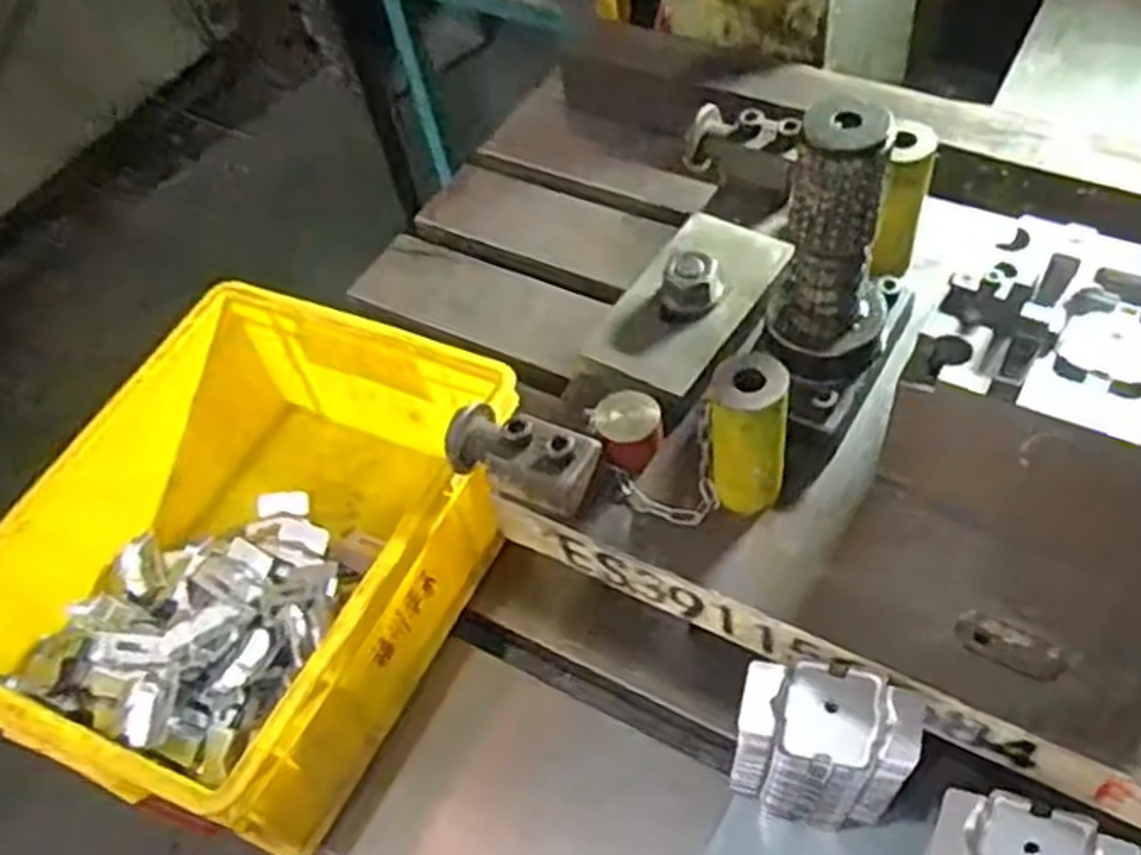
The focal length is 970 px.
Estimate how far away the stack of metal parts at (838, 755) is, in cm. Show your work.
Opposite edges: (735, 742), (923, 742)
Real size ≈ 10.7 cm
Size in the image = 923 - 735 = 188 px
Depth = focal length × real size / size in the image = 970 × 10.7 / 188 = 55.2 cm
